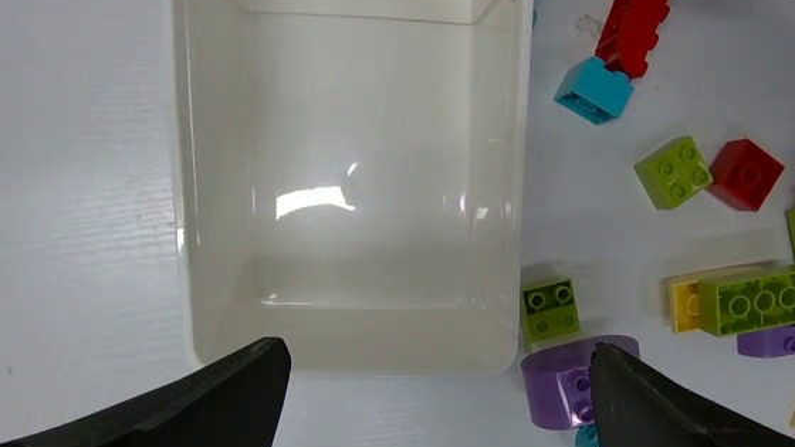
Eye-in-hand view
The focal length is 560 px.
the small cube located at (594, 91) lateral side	Right.
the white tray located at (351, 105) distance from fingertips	0.208 m.
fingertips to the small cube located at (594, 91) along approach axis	0.192 m.
